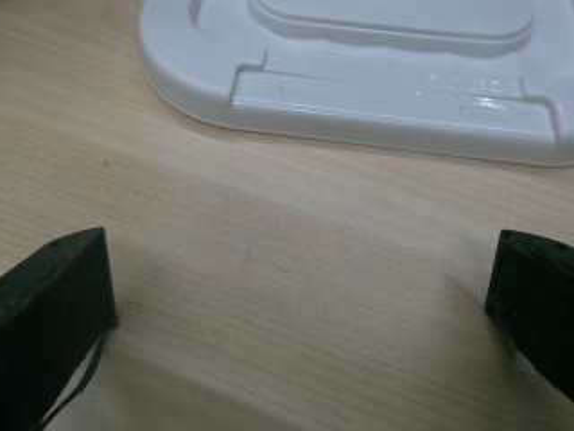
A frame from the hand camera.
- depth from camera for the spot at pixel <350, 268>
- 10.3 cm
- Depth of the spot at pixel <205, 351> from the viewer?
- 9.2 cm
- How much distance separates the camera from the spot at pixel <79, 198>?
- 10.8 cm
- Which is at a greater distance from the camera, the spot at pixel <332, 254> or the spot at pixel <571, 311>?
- The spot at pixel <332, 254>
